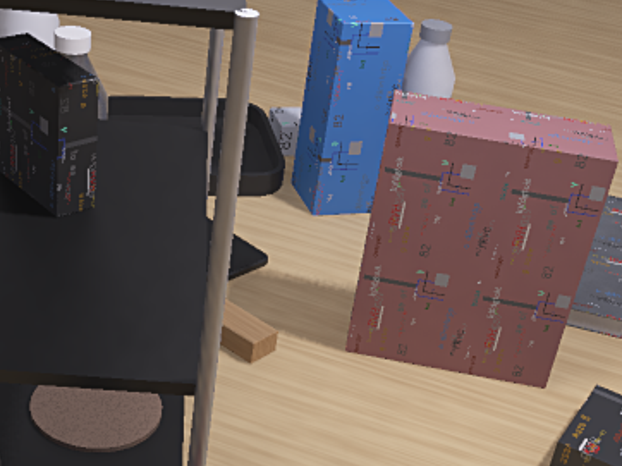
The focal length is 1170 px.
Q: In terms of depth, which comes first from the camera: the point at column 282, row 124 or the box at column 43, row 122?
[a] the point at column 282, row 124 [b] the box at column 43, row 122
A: [b] the box at column 43, row 122
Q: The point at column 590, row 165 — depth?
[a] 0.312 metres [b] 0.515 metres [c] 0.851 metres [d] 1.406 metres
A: [c] 0.851 metres
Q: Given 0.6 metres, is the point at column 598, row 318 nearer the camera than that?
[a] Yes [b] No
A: [b] No
